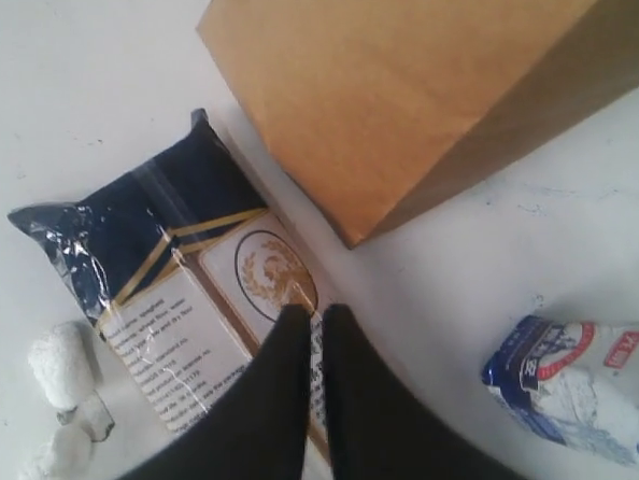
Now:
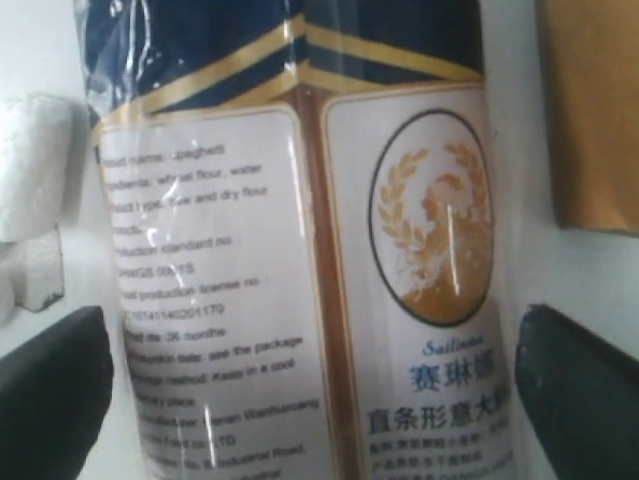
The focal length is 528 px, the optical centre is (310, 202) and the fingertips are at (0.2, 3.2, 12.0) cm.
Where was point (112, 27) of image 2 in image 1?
[86, 275]
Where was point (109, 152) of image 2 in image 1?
[109, 331]
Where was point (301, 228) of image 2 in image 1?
[216, 315]
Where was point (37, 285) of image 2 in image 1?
[97, 426]
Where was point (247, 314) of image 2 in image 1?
[212, 368]
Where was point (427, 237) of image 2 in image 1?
[274, 287]
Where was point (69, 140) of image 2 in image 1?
[81, 341]
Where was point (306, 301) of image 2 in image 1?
[236, 346]
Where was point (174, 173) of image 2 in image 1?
[145, 323]
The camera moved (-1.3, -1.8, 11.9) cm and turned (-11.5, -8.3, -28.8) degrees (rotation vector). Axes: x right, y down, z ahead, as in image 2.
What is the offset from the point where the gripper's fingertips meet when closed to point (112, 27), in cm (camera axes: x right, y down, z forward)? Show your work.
Same point in image 1: (86, 275)
Lens distortion: small
Without the rotation = (86, 275) rotated by (11.5, 8.3, 28.8) degrees = (185, 78)
Disparity in x = 185 - 112 = 73 px
Pixels from centre = 185 - 310 = -125 px
Depth = (focal length × move right - pixels from centre × move ahead) / disparity = (528 × (-1.3) - (-125) × 11.9) / 73 = (-686.4 - (-1487.5)) / 73 = 801.1 / 73 = 11.0 cm
Right of the camera = (x - centre x) × depth / focal length = (112 - 310) × 11.0 / 528 = -4.1 cm
Down from the camera = (y - centre y) × depth / focal length = (27 - 202) × 11.0 / 528 = -3.6 cm
Offset = (right, down, depth) - fingertips = (-4.1, -3.6, 11.0) - (0.2, 3.2, 12.0) = (-4.3, -6.8, -1.0) cm
Between the fingers? no
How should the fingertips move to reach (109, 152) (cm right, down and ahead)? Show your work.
Same point in image 1: (109, 331)
Lens distortion: small
Without the rotation = (109, 331) rotated by (11.5, 8.3, 28.8) degrees = (182, 136)
Disparity in x = 182 - 109 = 73 px
Pixels from centre = 182 - 310 = -128 px
Depth = (focal length × move right - pixels from centre × move ahead) / disparity = (528 × (-1.3) - (-128) × 11.9) / 73 = (-686.4 - (-1523.2)) / 73 = 836.8 / 73 = 11.5 cm
Right of the camera = (x - centre x) × depth / focal length = (109 - 310) × 11.5 / 528 = -4.4 cm
Down from the camera = (y - centre y) × depth / focal length = (152 - 202) × 11.5 / 528 = -1.1 cm
Offset = (right, down, depth) - fingertips = (-4.4, -1.1, 11.5) - (0.2, 3.2, 12.0) = (-4.6, -4.3, -0.5) cm
Between the fingers? no
